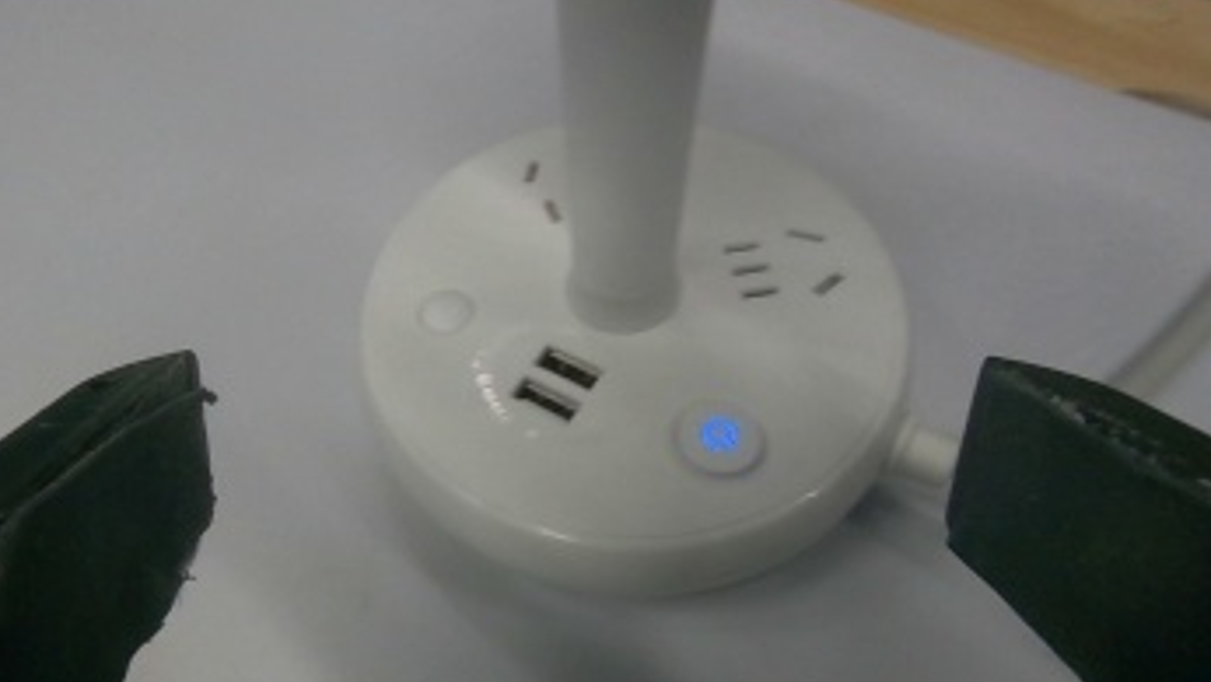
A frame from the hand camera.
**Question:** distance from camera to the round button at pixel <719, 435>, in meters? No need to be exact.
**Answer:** The camera sees the round button at pixel <719, 435> at a depth of 0.14 m.

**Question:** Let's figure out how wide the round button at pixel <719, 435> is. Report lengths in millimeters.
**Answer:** For the round button at pixel <719, 435>, the width is 15 mm.

